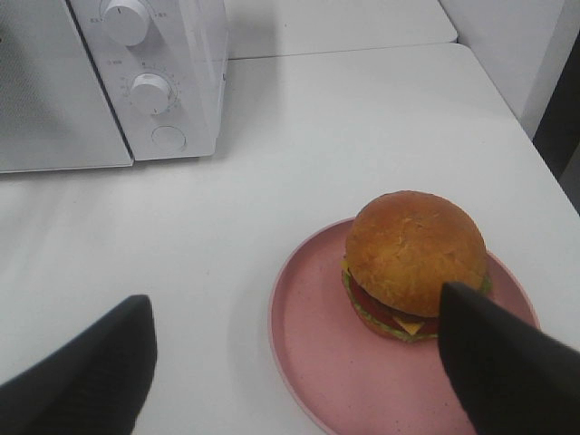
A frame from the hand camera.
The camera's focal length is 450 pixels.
deeper object, the spot at pixel (x=477, y=14) vs the spot at pixel (x=300, y=195):
the spot at pixel (x=477, y=14)
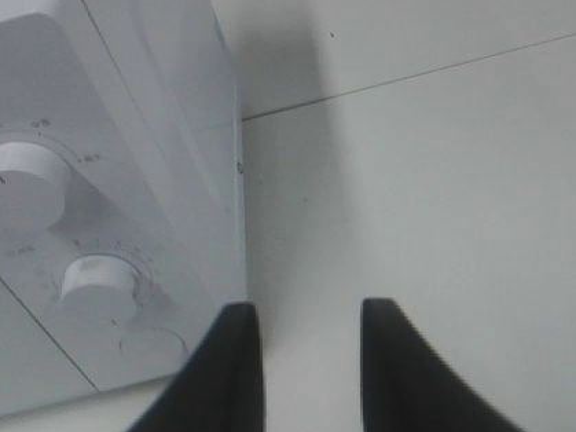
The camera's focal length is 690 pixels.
deeper object, the spot at pixel (x=367, y=79) vs the spot at pixel (x=77, y=399):
the spot at pixel (x=367, y=79)
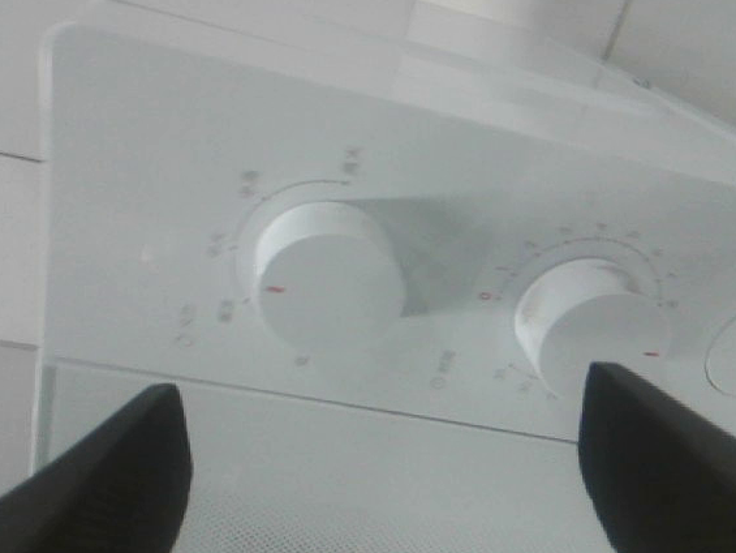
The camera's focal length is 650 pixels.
deeper object, the spot at pixel (x=364, y=266) vs the spot at pixel (x=581, y=115):
the spot at pixel (x=581, y=115)
